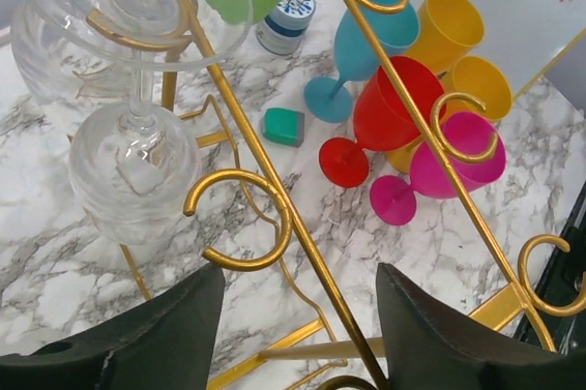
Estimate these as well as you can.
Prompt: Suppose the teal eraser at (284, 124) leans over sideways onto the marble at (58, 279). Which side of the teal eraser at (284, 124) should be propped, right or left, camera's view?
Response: left

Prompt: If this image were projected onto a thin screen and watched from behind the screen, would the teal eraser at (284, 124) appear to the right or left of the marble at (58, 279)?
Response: left

